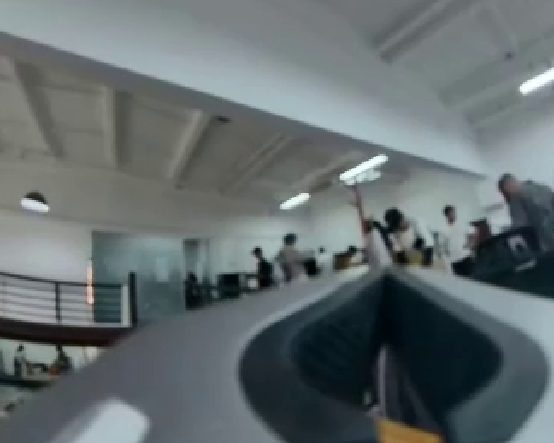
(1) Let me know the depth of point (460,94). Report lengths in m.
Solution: 2.915m
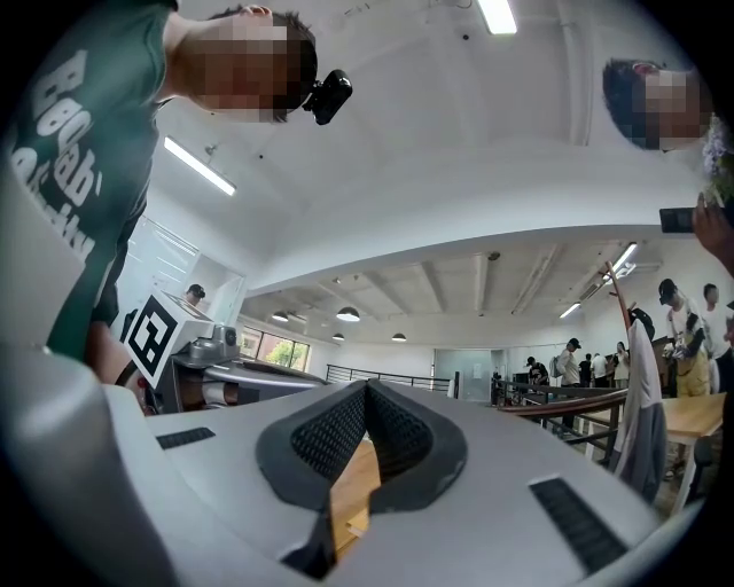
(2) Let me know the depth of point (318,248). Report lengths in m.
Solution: 2.097m
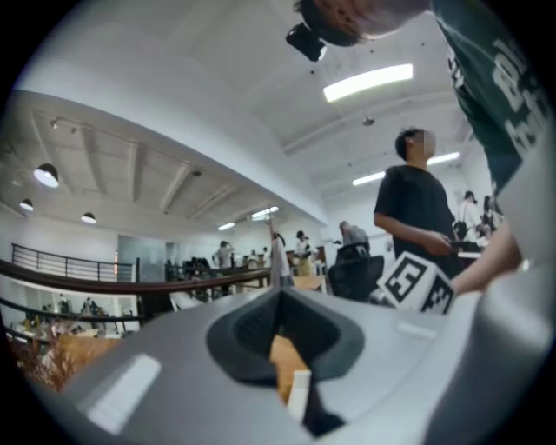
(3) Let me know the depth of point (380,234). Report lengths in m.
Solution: 3.590m
